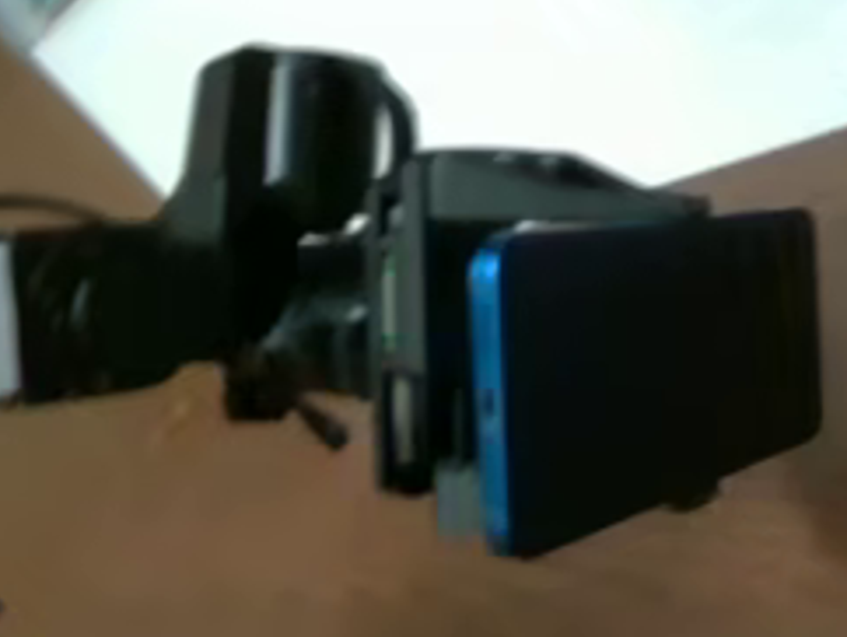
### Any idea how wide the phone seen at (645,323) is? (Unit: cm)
6.9

